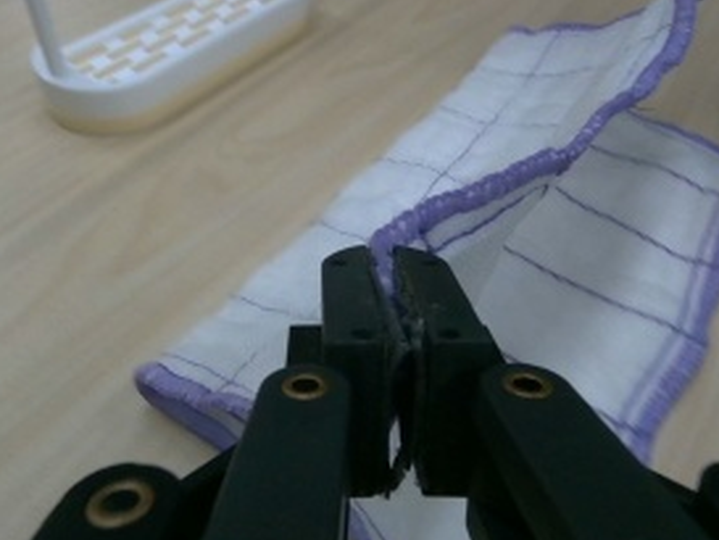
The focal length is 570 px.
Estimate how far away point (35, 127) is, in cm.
26.3
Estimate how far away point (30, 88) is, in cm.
28.3
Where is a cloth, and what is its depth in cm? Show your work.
Pixel: (572, 201)
Opposite edges: (390, 147), (654, 434)
Span in pixels = sqrt((654 - 390)**2 + (434 - 147)**2) = 390 px
True span ~ 15.5 cm
Distance from the camera = focal length * true span / span in pixels = 570 * 15.5 / 390 = 22.7 cm
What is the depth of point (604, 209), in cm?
24.7
